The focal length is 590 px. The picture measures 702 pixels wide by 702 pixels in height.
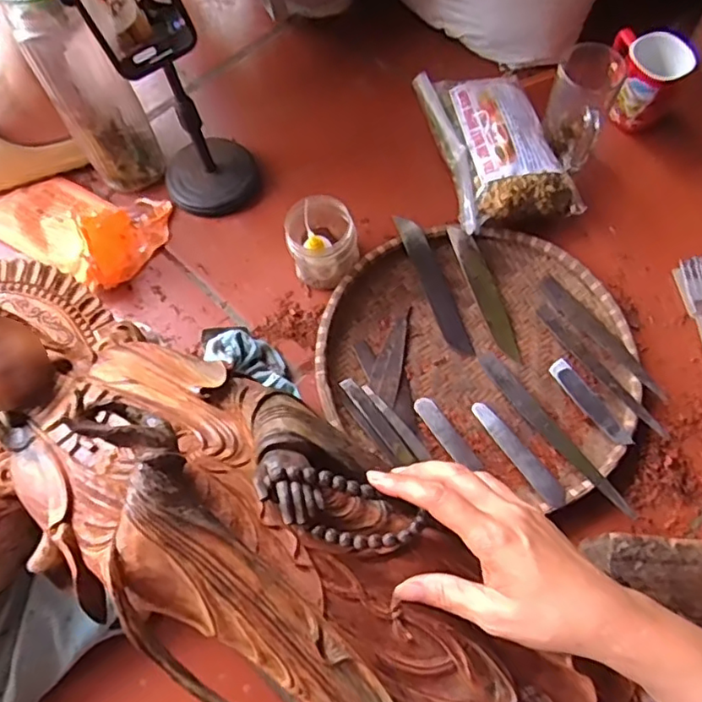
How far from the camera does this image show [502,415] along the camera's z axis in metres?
0.62

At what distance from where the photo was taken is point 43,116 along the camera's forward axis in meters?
0.72

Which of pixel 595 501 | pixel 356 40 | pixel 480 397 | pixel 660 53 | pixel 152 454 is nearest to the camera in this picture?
pixel 152 454

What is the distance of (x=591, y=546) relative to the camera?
509 millimetres

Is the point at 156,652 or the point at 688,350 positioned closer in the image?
the point at 156,652

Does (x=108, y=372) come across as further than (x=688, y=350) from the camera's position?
No

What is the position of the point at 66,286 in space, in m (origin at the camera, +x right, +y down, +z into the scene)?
(-0.237, -0.053, 0.508)

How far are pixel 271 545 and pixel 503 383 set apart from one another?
355 millimetres

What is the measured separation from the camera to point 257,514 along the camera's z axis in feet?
1.18

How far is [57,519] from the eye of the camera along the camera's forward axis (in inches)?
15.09

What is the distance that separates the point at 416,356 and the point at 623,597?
1.212 feet

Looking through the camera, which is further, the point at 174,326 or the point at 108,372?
the point at 174,326

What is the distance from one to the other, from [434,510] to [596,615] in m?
0.10

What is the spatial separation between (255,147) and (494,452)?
1.695 feet

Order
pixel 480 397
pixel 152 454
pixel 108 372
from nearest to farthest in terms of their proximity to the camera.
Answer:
pixel 152 454
pixel 108 372
pixel 480 397

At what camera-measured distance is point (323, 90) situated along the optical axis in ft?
2.73

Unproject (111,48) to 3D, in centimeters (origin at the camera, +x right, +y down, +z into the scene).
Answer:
(-21.3, -26.9, 54.9)

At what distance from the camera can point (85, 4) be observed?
1.723ft

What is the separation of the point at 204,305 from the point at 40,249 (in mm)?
199

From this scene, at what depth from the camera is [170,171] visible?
2.454 feet

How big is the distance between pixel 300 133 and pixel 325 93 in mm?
76

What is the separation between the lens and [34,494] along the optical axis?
39.9cm

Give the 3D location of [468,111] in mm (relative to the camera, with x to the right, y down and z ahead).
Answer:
(144, -289, 715)
